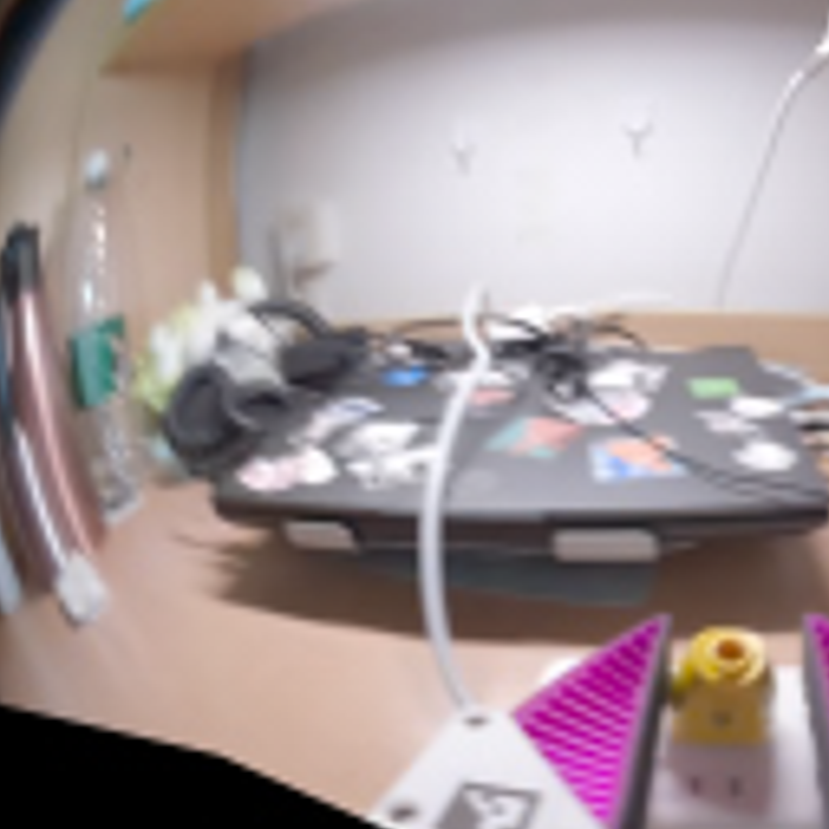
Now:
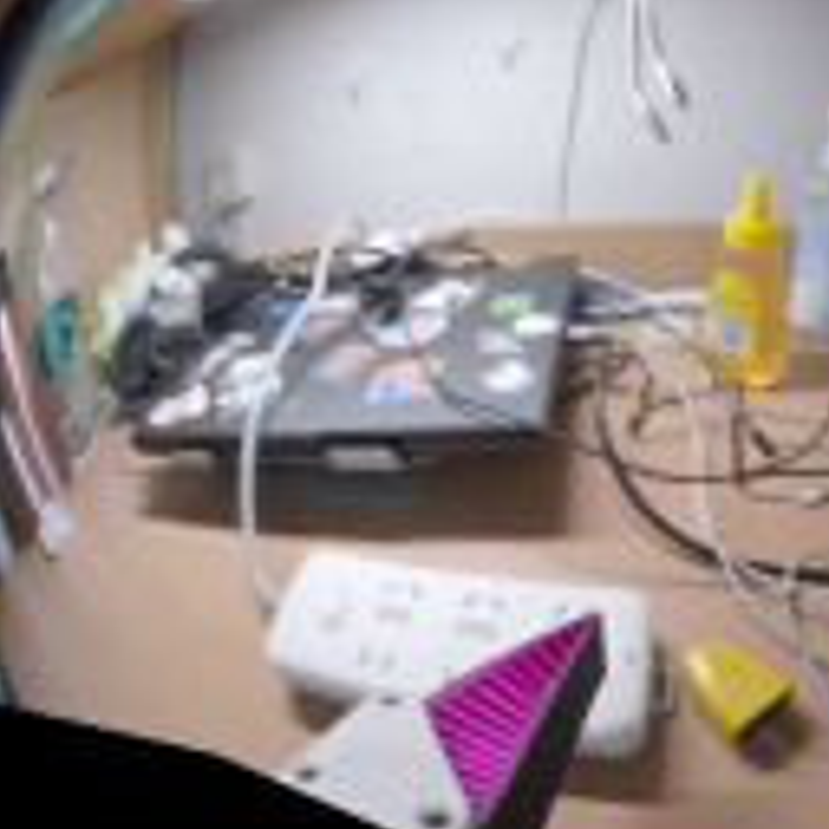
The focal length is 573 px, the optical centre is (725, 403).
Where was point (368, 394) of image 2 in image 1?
[594, 472]
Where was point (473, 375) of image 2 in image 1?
[722, 453]
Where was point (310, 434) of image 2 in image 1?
[525, 514]
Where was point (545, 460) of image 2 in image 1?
[783, 548]
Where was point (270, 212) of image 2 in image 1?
[352, 281]
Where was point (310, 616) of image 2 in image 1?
hidden
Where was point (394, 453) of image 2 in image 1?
[654, 538]
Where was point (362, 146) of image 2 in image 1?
[468, 220]
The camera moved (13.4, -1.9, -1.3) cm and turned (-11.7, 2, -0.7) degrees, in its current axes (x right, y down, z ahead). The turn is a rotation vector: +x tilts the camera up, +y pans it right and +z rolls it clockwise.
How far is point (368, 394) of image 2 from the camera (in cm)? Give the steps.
Same point in image 1: (594, 472)
Lens distortion: too large to triangulate
Estimated depth ~ 28.7 cm
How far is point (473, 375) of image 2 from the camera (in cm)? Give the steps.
Same point in image 1: (722, 453)
Lens distortion: too large to triangulate
Estimated depth ~ 31.1 cm
